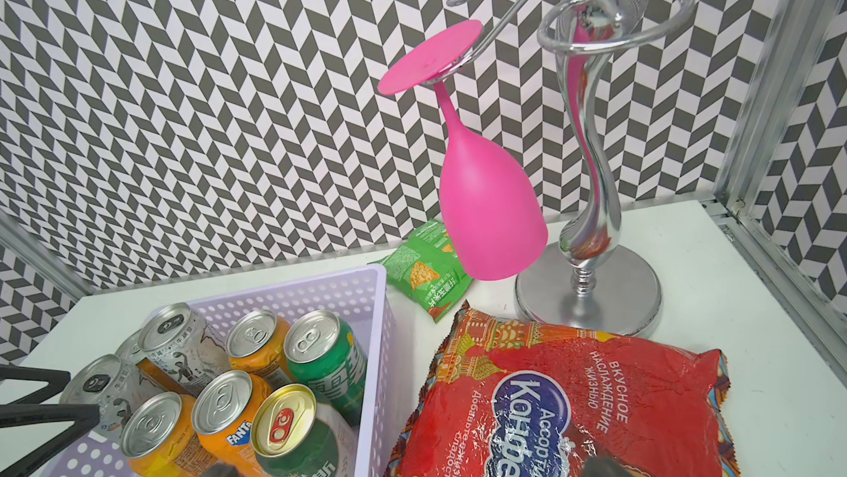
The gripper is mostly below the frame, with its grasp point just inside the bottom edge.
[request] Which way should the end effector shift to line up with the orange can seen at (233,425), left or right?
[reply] left
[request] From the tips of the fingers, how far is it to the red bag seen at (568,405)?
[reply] 24.2 cm
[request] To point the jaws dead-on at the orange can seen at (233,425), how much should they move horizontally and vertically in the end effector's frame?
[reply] 12.7 cm left; 14.2 cm down
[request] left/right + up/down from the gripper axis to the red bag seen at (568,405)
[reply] 14.1 cm right; 12.9 cm down
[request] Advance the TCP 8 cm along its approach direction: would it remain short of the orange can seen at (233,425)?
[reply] yes
